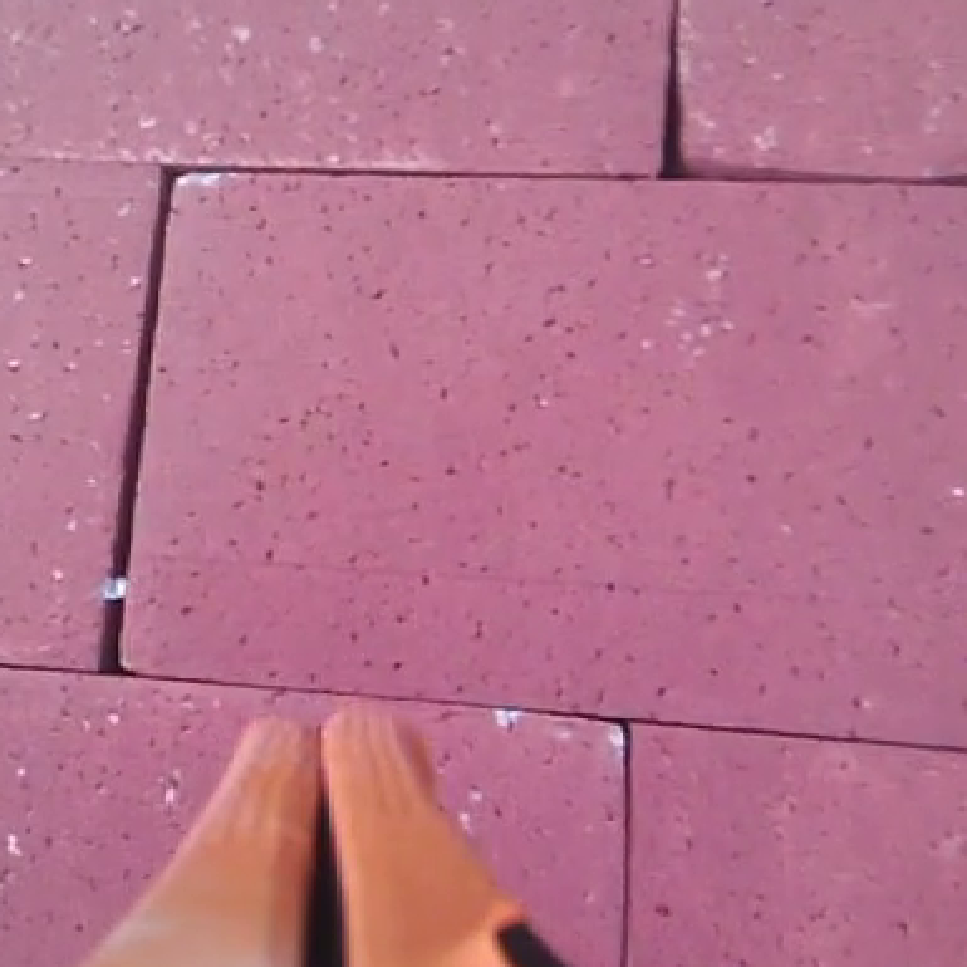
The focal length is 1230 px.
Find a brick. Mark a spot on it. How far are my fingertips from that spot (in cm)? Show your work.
Where the fingertips would meet: at (327, 811), depth ≈ 12.0 cm
Brick: at (714, 455), depth ≈ 26.6 cm
Ahead = object depth - fingertip depth = 26.6 - 12.0 = 14.6 cm
Right of the fingertips ≈ 8.2 cm
Down from the fingertips ≈ -3.8 cm
Distance = sqrt(ahead^2 + right^2 + down^2) = sqrt(14.6^2 + 8.2^2 + (-3.8)^2) = 17.2 cm
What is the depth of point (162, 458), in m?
0.28
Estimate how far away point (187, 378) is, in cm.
28.5
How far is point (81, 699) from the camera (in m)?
0.28
